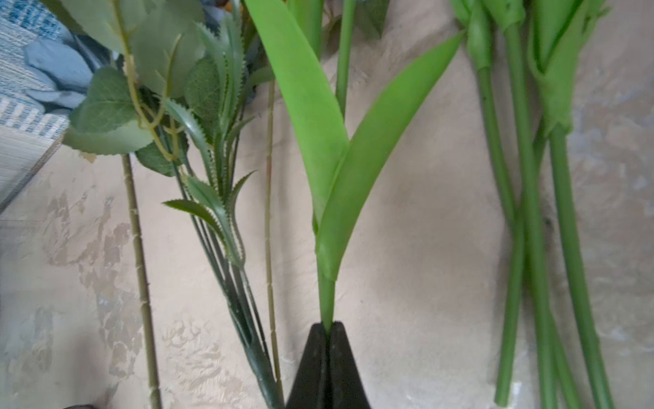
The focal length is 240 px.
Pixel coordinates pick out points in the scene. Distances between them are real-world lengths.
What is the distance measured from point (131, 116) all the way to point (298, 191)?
0.317 ft

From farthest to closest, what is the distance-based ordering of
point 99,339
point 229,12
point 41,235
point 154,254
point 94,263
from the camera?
point 41,235, point 94,263, point 99,339, point 154,254, point 229,12

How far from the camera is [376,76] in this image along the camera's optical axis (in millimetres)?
147

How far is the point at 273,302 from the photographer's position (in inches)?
6.61

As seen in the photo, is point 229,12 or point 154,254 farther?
point 154,254

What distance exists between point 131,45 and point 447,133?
15.8 cm

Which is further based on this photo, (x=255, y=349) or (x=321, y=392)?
(x=255, y=349)

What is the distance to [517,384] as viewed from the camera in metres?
0.106

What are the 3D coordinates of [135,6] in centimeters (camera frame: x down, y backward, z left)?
(-8.0, -10.4, 8.3)

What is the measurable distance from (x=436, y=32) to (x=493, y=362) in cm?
15.8

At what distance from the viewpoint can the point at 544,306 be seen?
3.83 inches

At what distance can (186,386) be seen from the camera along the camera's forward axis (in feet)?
0.659

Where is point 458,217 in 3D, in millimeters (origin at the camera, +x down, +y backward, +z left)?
(6, -122, -66)

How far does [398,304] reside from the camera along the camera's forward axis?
131 mm

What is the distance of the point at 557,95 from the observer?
9.3 centimetres

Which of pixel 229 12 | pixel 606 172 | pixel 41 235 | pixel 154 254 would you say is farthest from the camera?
pixel 41 235

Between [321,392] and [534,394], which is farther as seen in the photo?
[534,394]

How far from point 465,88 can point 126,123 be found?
0.175m

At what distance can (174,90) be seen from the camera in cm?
13.1

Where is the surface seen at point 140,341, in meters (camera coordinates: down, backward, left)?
(0.123, -0.234, 0.179)

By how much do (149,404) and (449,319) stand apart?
0.269 metres

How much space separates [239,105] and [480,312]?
0.517ft

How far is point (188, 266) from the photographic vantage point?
21.2cm
